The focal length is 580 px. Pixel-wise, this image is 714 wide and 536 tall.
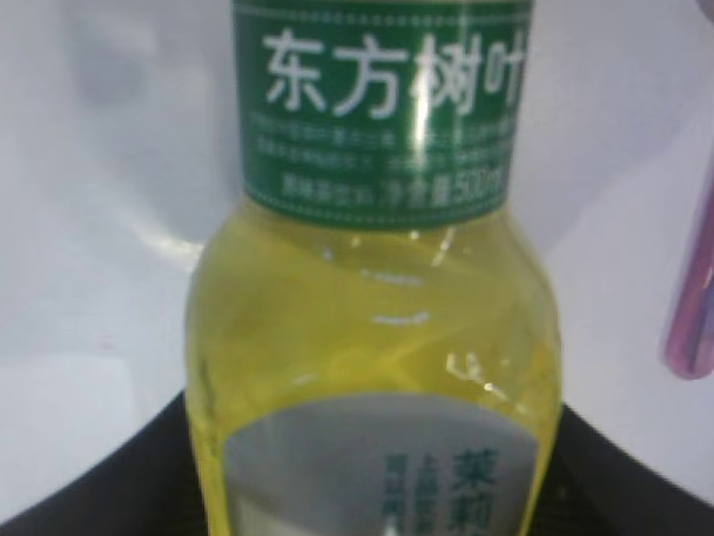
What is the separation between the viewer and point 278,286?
0.129 meters

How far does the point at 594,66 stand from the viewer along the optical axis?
119 millimetres

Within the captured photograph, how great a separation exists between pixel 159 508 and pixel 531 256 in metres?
0.100

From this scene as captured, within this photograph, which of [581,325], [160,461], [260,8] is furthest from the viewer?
[581,325]

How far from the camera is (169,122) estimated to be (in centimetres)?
11.2

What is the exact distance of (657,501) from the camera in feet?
0.236

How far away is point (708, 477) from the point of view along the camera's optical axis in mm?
192

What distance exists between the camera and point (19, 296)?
4.93 inches

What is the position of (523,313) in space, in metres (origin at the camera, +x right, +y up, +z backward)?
(0.042, -0.011, -0.146)

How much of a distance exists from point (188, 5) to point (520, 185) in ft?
0.256

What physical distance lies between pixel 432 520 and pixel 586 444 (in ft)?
0.083

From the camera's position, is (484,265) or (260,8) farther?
(484,265)

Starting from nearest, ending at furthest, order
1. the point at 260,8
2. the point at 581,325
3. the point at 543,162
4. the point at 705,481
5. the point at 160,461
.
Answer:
1. the point at 160,461
2. the point at 260,8
3. the point at 543,162
4. the point at 581,325
5. the point at 705,481

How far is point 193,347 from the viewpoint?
0.135 meters

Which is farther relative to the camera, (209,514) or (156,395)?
(156,395)

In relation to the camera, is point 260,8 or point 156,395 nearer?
point 260,8

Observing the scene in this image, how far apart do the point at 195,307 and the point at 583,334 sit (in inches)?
3.91

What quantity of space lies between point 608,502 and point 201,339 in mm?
91

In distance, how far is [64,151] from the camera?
0.367ft

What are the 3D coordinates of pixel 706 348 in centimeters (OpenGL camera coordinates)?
(9.4, -2.1, -15.7)

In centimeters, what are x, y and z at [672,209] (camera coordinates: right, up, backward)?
(7.6, 1.4, -14.0)

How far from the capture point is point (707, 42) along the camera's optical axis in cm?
12.0

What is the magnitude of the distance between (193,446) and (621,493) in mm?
58
